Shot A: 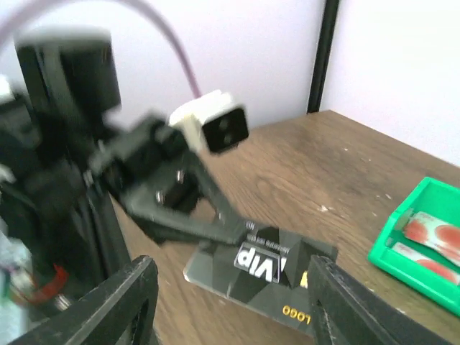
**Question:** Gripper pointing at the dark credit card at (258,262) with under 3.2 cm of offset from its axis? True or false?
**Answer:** false

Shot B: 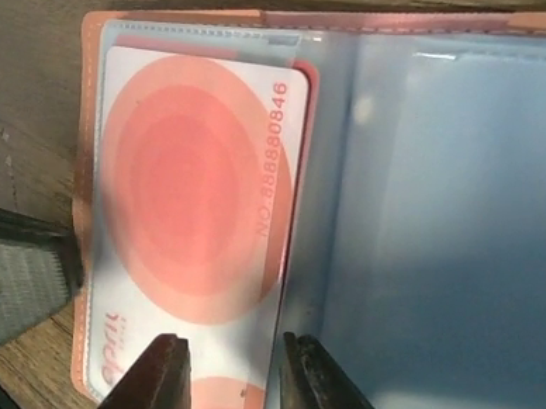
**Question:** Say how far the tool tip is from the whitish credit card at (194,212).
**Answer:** About 2.9 cm straight-line.

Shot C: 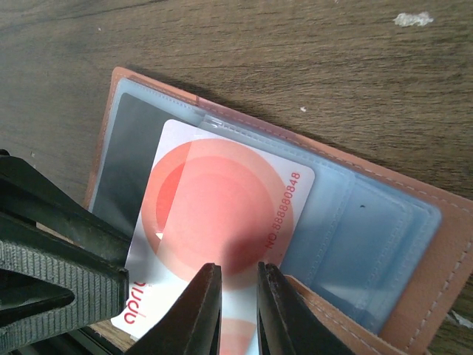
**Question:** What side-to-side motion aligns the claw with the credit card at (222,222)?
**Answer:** 0.6 cm left to line up with the credit card at (222,222).

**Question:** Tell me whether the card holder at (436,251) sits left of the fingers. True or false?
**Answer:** false

